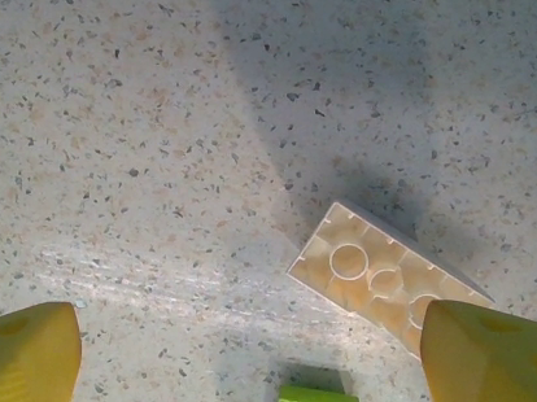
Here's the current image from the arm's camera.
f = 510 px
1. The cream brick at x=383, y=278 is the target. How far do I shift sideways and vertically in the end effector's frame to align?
right by 47 millimeters, then down by 48 millimeters
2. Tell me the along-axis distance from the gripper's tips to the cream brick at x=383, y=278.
68 millimeters
